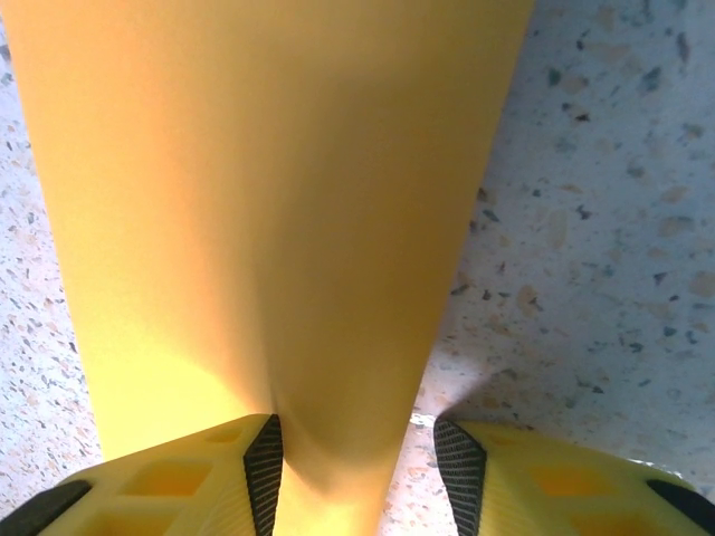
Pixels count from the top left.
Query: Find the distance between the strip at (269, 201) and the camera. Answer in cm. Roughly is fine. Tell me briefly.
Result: The camera is 8 centimeters from the strip at (269, 201).
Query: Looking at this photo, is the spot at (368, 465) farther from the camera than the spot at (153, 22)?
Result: yes
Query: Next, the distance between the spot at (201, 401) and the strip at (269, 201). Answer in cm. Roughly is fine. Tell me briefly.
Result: Somewhere around 6 centimeters.
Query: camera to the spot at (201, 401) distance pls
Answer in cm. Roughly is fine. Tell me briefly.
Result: Close to 11 centimeters.
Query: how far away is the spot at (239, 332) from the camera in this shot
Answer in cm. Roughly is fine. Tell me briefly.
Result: I'd estimate 9 centimeters.
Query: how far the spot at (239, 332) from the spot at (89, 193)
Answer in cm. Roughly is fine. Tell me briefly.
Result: Best guess: 4 centimeters.
